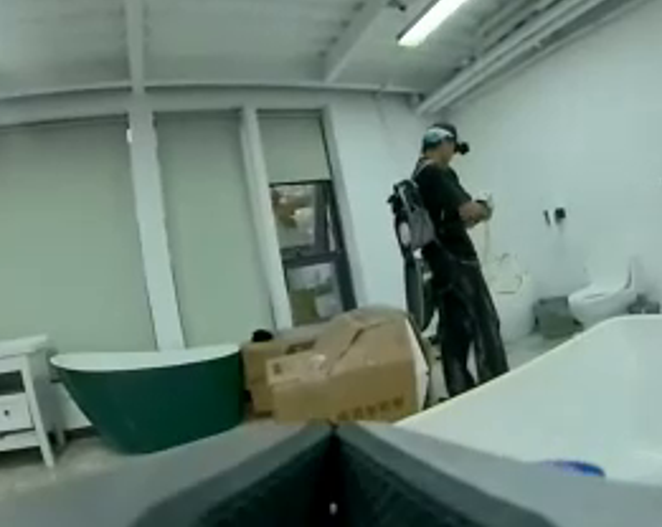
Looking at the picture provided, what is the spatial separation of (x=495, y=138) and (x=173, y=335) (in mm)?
3555

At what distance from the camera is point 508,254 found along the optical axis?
365.3 centimetres

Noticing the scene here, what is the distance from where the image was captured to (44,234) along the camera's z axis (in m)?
2.607

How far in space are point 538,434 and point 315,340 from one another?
1.637 metres

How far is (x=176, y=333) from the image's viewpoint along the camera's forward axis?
2889 millimetres

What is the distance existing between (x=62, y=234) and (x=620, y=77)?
459.6cm

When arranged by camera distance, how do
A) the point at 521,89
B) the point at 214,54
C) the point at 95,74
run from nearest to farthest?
1. the point at 95,74
2. the point at 214,54
3. the point at 521,89

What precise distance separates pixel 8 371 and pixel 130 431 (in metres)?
0.864

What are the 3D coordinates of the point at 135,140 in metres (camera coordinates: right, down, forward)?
(-1.627, -1.001, 2.869)

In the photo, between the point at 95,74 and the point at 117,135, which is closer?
the point at 95,74

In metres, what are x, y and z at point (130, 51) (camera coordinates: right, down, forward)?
(-1.425, -1.473, 2.278)

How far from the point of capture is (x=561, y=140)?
9.782 feet

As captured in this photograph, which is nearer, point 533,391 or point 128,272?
point 533,391

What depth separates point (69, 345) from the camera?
2.631 meters

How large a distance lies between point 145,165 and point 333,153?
174.8 centimetres

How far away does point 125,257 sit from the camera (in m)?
2.868

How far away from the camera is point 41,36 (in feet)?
6.629

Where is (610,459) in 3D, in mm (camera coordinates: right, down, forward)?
(924, 677, 1047)

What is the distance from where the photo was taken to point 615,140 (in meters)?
2.552

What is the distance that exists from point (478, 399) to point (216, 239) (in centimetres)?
269.0

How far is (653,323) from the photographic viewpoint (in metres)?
1.100

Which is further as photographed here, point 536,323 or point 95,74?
point 536,323

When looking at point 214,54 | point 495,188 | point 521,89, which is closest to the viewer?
point 214,54
